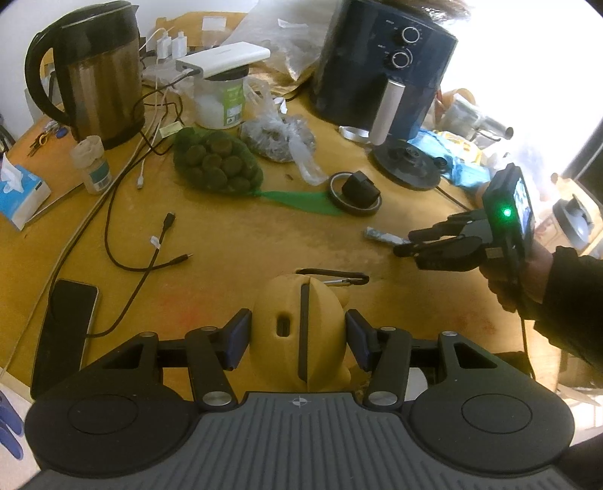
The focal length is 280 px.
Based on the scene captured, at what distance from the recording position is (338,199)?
408 mm

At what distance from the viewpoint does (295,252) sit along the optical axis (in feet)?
1.176

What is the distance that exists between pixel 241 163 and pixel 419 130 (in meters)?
0.454

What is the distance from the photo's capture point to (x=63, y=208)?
318 mm

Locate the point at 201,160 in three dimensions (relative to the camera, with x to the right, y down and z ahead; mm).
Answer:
(-137, -129, 366)

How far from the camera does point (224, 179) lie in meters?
0.369

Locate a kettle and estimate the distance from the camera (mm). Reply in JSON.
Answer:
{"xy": [90, 72], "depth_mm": 280}

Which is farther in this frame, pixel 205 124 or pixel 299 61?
pixel 299 61

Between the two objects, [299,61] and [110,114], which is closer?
[110,114]

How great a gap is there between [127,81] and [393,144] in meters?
0.526

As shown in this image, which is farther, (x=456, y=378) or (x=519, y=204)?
(x=519, y=204)

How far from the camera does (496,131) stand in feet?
1.530

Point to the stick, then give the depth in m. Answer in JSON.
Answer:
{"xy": [382, 236], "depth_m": 0.388}

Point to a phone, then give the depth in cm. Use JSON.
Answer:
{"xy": [64, 332], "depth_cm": 22.4}

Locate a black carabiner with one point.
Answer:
(333, 274)

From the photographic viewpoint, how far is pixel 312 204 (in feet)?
1.336

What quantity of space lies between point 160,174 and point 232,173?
0.125m

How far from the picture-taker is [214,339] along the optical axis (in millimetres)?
102

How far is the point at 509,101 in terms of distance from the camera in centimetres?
63.8

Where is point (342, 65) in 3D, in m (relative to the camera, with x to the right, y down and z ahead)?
(0.083, -0.355, 0.444)

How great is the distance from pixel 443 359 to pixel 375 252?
1.041ft
